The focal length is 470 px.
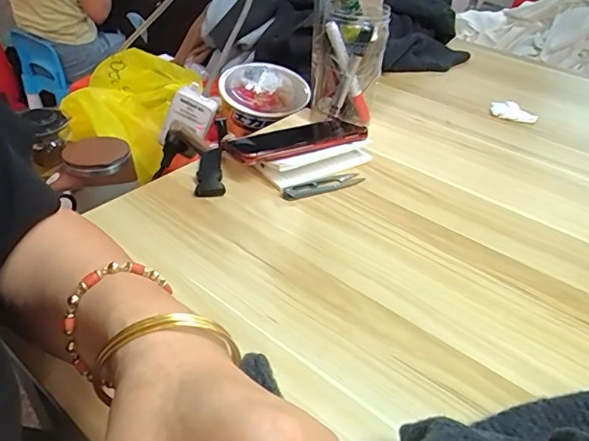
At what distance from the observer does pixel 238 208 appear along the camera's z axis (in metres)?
0.494

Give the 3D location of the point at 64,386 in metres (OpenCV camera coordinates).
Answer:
(-0.155, 0.112, 0.313)

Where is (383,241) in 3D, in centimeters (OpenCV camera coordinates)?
(8.8, 2.1, 47.2)

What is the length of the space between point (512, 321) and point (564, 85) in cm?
61.2

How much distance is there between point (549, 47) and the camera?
1.888 m

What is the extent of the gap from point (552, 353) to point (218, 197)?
0.338m

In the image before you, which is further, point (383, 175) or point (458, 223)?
point (383, 175)

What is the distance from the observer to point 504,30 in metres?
2.048

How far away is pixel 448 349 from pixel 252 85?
22.40 inches

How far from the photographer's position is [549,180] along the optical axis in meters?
0.581

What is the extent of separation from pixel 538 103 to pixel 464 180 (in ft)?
0.928

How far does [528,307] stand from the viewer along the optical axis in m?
0.414

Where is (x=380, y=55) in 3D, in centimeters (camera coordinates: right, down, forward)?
(10.8, -21.0, 60.1)

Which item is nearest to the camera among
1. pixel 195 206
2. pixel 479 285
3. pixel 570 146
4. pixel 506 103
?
pixel 479 285

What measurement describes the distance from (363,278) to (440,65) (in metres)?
0.570

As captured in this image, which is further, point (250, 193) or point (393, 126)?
point (393, 126)

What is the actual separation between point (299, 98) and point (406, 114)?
18.0 cm

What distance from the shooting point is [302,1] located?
89.6 centimetres

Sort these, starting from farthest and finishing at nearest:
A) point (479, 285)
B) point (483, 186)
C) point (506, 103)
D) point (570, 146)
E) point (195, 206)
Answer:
point (506, 103), point (570, 146), point (483, 186), point (195, 206), point (479, 285)

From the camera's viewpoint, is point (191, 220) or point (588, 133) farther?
point (588, 133)

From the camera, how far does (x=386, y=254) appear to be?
456 millimetres

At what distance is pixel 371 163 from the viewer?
58.2 centimetres

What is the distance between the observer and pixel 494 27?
208.3 cm
